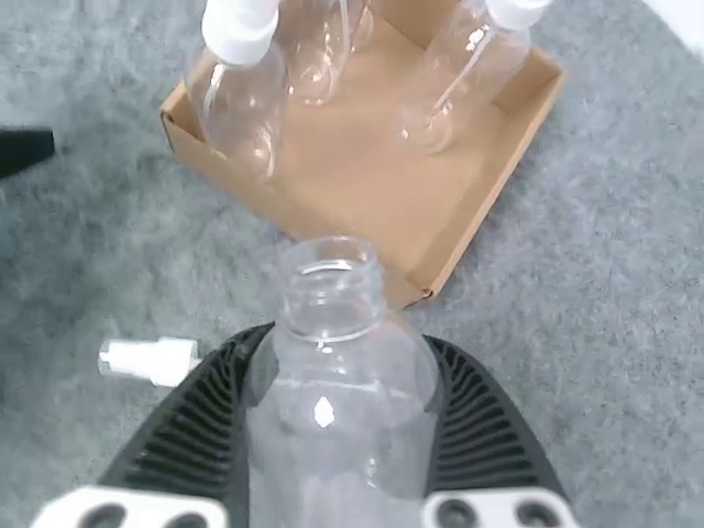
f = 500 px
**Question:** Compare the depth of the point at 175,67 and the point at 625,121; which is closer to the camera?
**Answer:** The point at 175,67 sits closer.

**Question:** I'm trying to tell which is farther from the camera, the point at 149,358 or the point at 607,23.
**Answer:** The point at 607,23 lies farther out.

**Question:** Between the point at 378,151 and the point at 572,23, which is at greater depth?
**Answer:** The point at 572,23, by depth.

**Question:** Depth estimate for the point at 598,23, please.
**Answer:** 369 mm, roughly.

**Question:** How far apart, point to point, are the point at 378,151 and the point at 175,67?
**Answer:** Just about 133 mm.

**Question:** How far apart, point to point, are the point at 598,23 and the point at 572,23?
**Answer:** Best guess: 22 mm.

